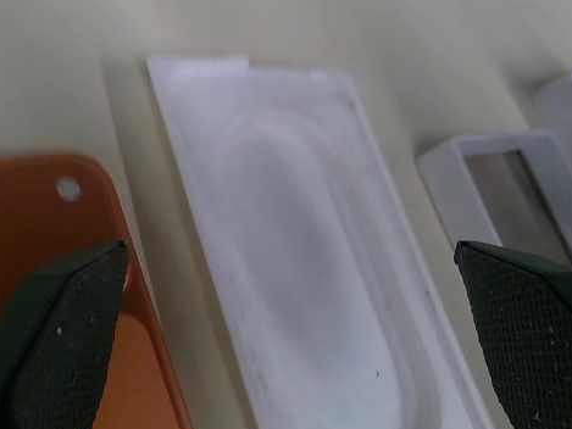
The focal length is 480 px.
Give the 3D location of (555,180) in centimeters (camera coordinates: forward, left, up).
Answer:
(29.3, -15.8, 2.0)

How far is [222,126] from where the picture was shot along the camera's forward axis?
0.178 metres

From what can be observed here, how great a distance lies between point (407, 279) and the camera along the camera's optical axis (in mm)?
199

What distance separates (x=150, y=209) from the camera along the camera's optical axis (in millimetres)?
152

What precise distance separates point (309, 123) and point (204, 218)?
2.89 inches

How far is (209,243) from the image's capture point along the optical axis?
0.489 feet

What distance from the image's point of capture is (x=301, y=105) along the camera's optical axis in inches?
8.02

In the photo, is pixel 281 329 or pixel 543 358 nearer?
pixel 543 358

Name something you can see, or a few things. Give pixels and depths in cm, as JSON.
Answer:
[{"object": "insert", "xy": [311, 288], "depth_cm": 17.5}]

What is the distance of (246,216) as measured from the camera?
0.171 metres

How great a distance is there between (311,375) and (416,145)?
0.440 feet

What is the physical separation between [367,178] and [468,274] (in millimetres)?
115

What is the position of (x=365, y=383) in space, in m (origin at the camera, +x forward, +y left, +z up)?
(0.174, -0.028, -0.061)

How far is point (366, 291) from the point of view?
0.617 feet

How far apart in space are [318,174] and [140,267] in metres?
0.092

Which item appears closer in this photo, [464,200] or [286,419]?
[286,419]

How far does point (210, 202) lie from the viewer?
0.159m

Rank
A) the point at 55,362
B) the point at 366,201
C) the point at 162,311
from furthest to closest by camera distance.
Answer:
the point at 366,201 > the point at 162,311 > the point at 55,362
